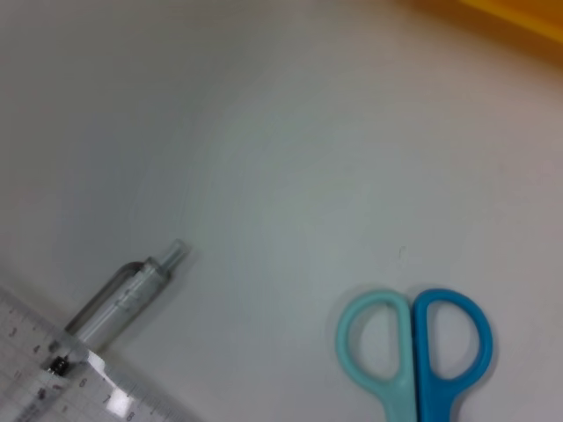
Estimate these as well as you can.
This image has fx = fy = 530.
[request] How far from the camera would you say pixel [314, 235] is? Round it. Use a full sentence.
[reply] The range from the camera to pixel [314, 235] is 20 cm.
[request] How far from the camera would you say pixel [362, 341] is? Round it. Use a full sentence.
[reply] The range from the camera to pixel [362, 341] is 19 cm.
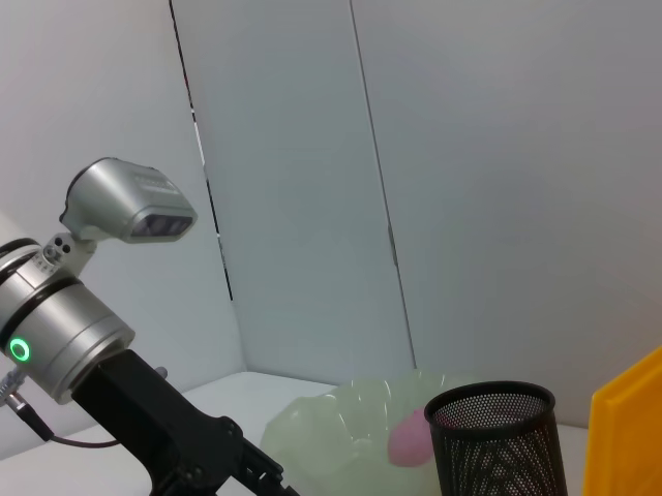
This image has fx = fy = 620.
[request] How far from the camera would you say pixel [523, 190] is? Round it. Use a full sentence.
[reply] The range from the camera to pixel [523, 190] is 58 cm.
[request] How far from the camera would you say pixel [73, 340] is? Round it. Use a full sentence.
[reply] The range from the camera to pixel [73, 340] is 38 cm.
